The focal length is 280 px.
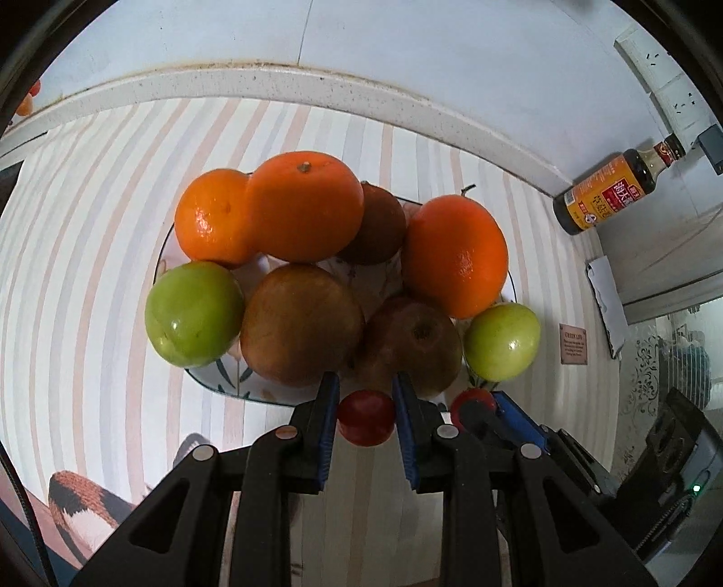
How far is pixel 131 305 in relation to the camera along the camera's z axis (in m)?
0.15

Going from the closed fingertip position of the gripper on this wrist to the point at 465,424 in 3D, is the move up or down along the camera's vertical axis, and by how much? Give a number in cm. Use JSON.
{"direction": "down", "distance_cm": 3.3}

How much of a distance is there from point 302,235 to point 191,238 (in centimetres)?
6.9

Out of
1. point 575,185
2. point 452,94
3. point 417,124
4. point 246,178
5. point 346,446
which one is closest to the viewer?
point 246,178

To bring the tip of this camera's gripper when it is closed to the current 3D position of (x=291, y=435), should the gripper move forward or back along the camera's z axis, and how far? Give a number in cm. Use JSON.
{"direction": "back", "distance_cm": 5.5}

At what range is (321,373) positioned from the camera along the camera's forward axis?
131 mm

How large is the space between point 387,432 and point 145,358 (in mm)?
169

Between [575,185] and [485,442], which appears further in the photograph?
[575,185]

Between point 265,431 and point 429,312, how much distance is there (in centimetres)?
13.0

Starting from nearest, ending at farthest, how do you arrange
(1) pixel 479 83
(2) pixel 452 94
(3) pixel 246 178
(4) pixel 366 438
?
1. (4) pixel 366 438
2. (3) pixel 246 178
3. (1) pixel 479 83
4. (2) pixel 452 94

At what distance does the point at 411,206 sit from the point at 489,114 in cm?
18.1

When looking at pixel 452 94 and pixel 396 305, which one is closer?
pixel 396 305

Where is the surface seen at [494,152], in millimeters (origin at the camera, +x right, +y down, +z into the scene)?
(164, -195, 283)

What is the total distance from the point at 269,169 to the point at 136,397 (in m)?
0.17

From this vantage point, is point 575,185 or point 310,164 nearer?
point 310,164

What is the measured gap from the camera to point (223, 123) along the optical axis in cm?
20.5

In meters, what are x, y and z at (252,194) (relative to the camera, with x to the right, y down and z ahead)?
(-0.051, -0.051, 0.112)

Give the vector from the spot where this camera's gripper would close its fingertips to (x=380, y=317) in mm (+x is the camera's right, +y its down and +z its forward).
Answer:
(9, -29, 19)

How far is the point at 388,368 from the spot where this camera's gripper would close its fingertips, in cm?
1.6

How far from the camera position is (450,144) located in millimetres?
285

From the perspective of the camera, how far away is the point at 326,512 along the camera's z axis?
15.9 cm

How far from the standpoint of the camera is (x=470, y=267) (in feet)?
0.50

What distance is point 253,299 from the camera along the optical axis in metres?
0.12

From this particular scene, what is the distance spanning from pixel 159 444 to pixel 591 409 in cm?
47.2

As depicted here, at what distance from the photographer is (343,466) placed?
0.562ft

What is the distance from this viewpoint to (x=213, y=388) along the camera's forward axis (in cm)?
13.6

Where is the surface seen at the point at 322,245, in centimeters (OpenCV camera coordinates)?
(-1.9, -2.8, 12.6)
